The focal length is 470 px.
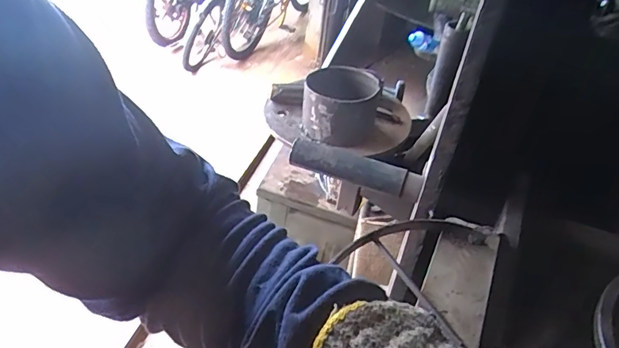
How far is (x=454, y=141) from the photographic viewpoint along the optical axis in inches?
17.07

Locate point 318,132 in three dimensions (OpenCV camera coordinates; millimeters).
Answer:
(14, -62, 705)

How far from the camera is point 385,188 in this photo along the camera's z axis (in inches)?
21.36

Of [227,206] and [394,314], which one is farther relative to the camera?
[227,206]

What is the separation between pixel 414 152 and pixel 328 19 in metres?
2.122

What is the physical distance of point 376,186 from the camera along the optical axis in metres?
0.542

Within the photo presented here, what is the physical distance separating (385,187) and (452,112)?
14.9 cm

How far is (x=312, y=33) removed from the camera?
2774 millimetres

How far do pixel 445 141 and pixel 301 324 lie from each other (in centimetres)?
27.3

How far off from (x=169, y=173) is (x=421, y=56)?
7.498 ft

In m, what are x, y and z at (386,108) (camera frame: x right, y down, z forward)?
(0.131, -0.110, 0.798)

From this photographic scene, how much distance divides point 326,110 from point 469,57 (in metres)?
0.305

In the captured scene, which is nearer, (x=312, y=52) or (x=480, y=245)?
(x=480, y=245)

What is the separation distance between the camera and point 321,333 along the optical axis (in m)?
0.210

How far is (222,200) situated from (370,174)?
258mm

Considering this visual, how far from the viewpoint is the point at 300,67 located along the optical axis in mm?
2868

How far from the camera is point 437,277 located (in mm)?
376

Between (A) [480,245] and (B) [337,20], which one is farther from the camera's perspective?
(B) [337,20]

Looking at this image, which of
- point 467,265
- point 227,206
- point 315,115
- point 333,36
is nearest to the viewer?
point 227,206

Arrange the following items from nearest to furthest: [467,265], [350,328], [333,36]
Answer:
1. [350,328]
2. [467,265]
3. [333,36]

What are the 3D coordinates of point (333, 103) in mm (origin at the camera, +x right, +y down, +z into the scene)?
(35, -101, 675)

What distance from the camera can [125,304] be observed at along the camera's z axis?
0.315 m

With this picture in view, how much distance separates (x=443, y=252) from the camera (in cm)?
40.7
